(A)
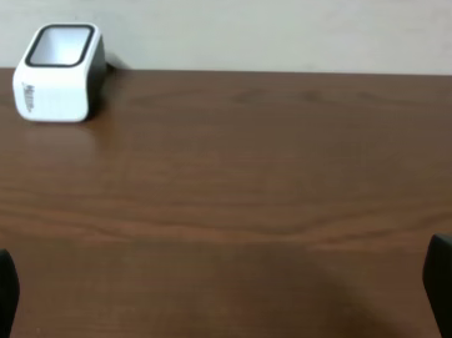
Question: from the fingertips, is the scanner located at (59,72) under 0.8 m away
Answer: yes

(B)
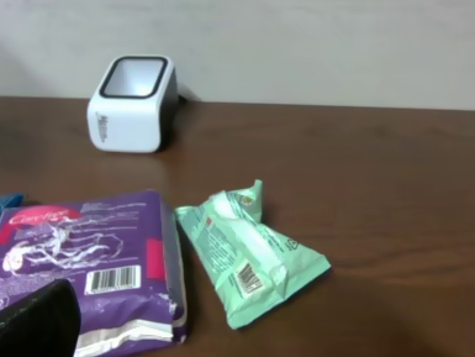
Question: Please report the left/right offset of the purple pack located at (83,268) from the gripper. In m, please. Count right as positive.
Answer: -0.118

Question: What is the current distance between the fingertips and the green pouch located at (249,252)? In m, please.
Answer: 0.200

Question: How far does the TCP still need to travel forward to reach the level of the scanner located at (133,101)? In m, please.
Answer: 0.379

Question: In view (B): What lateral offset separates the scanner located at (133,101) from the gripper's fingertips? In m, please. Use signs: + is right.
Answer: -0.162

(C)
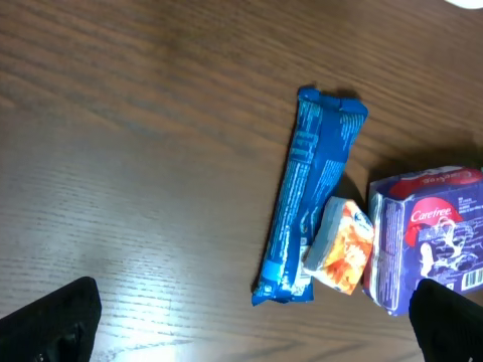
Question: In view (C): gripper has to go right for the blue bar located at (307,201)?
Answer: yes

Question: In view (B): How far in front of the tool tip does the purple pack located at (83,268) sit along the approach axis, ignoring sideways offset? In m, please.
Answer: 0.127

